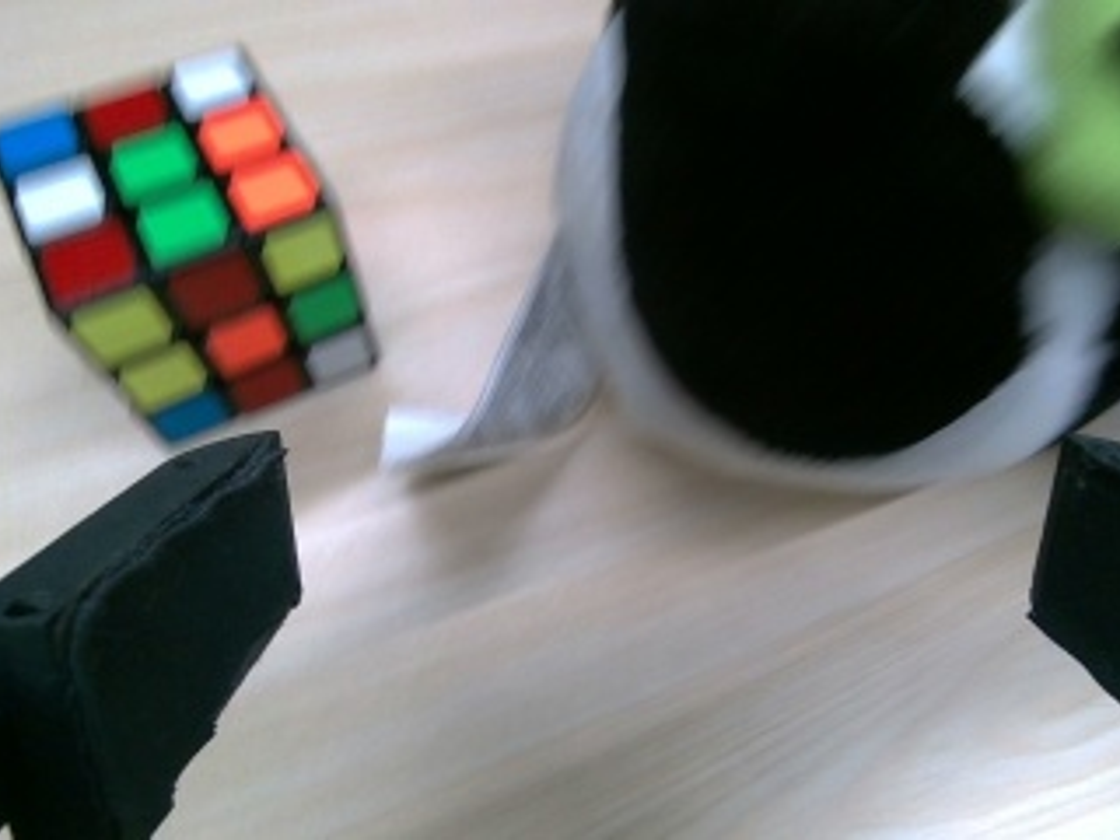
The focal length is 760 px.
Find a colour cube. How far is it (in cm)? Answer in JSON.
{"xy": [169, 201], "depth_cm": 15.1}
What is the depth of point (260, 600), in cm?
7.8
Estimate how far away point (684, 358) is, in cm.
13.4
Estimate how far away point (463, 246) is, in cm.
22.3
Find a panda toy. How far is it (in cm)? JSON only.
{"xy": [932, 278], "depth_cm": 11.2}
